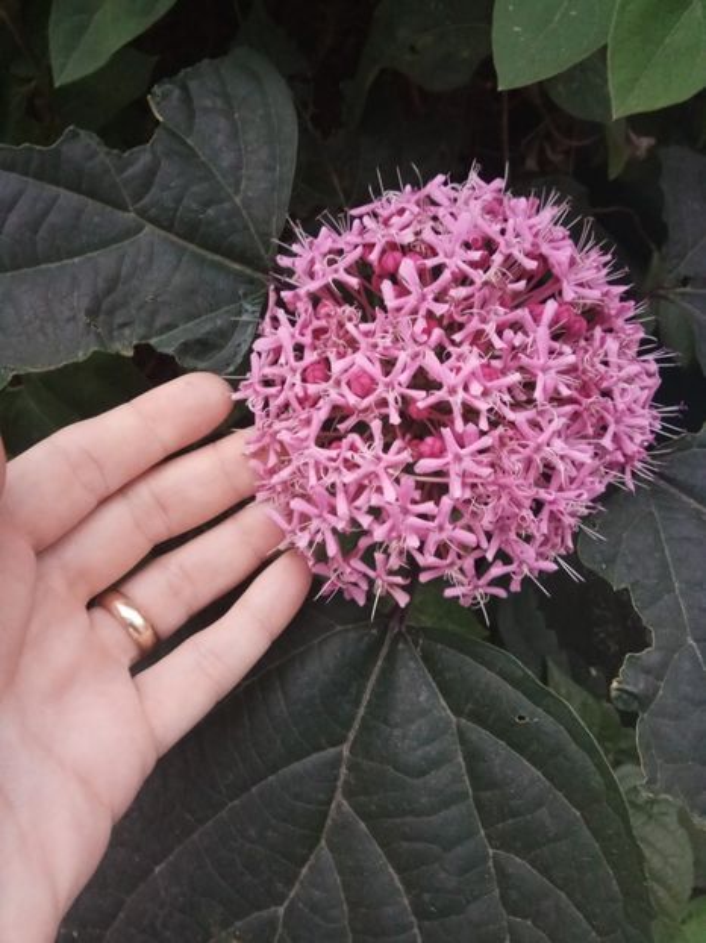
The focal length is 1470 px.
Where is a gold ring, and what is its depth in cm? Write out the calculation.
Pixel: (129, 619)
Edges: (105, 592), (153, 646)
Size in pixels = √((153 - 105)² + (646 - 592)²) = 72 px
Real size ≈ 2.1 cm
Distance = focal length · real size / size in pixels = 1470 · 2.1 / 72 = 42.9 cm
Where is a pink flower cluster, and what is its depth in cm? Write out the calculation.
Pixel: (444, 391)
Edges: (332, 592), (550, 203)
Size in pixels = √((550 - 332)² + (592 - 203)²) = 446 px
Real size ≈ 11.6 cm
Distance = focal length · real size / size in pixels = 1470 · 11.6 / 446 = 38.2 cm
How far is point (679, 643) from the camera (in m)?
0.404
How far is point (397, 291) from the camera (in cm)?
38.7
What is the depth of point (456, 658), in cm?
42.0
